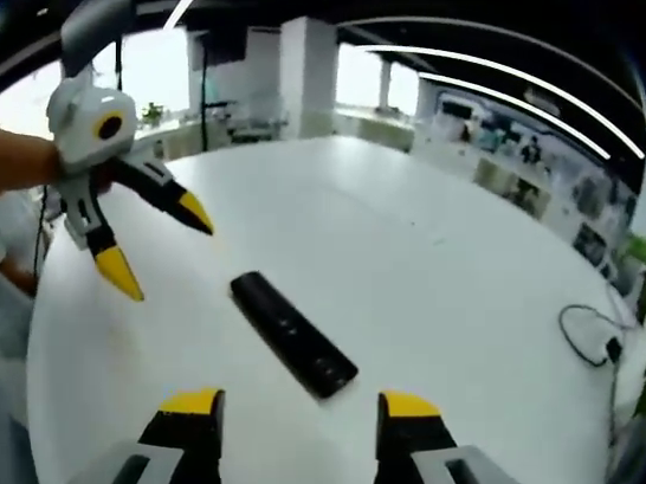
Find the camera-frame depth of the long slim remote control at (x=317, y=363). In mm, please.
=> 185 mm.
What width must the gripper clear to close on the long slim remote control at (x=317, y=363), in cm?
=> 3.8 cm.
